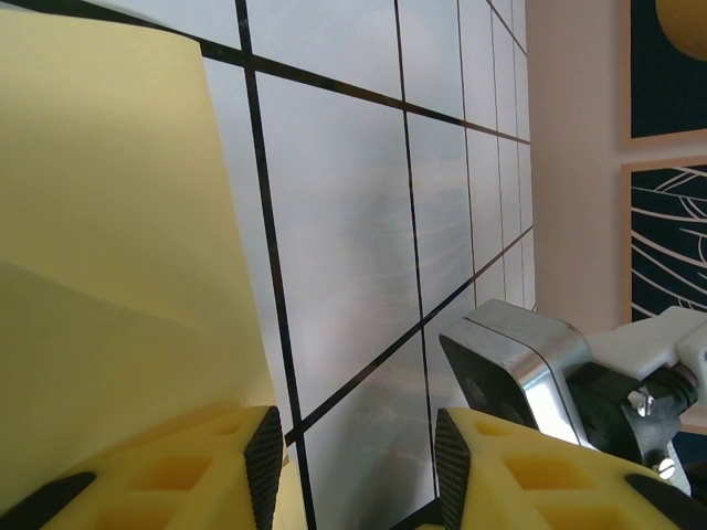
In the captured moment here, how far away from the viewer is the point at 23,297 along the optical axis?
64 mm

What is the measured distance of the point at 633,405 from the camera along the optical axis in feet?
0.323

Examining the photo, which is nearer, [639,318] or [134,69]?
[134,69]

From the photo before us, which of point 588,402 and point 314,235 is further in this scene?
point 314,235

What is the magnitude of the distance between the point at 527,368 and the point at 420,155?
0.419 ft

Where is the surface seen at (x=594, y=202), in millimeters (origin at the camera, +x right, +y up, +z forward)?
(319, 85, 569)

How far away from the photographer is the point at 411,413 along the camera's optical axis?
19.8 centimetres

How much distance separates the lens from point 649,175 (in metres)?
0.540

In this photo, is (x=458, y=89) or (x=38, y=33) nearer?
(x=38, y=33)

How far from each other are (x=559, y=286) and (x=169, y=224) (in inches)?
24.15

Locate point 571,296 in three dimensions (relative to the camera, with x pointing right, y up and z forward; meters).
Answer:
(0.305, -0.040, 0.601)

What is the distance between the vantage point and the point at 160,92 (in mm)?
86

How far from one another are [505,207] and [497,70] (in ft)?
0.380

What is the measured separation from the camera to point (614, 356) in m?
0.110

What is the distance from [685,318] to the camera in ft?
0.394

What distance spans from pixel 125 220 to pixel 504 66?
40.1 centimetres

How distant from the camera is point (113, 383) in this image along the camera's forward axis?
0.249ft

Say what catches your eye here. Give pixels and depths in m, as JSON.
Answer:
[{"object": "paper", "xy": [112, 221], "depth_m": 0.076}]
